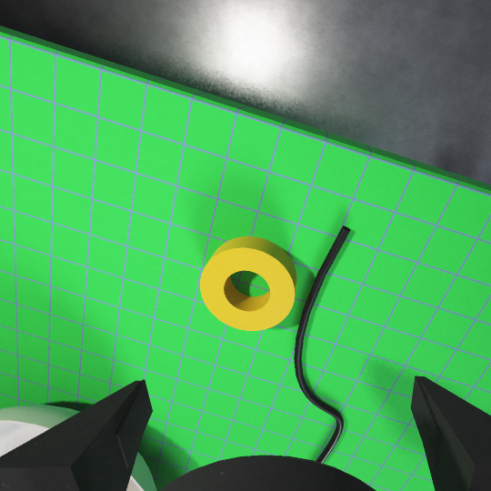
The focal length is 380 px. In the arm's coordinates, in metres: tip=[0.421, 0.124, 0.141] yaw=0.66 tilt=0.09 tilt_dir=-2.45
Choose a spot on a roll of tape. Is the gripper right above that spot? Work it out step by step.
Roll of tape: at (239, 303)
Where the gripper would land: (300, 264)
Gap right in the image ≈ -0.042 m
Gap up in the image ≈ -0.025 m
Image right, in the arm's axes = (cos(yaw), sin(yaw)) = (cos(0.66), sin(0.66)) = (0.790, 0.613)
Image up, in the arm's axes = (-sin(yaw), cos(yaw)) = (-0.613, 0.790)
Move = gap right · image right + gap up · image up = -0.042 · (0.790, 0.613) + (-0.025) · (-0.613, 0.790) = (-0.018, -0.045) m
Target = tip + move = (0.421, 0.124) + (-0.018, -0.045) = (0.403, 0.079) m
Distance to move = √((-0.018)² + (-0.045)²) = 0.048 m
Lined up (within 0.02 m)? 0.048 ≥ 0.02, so no
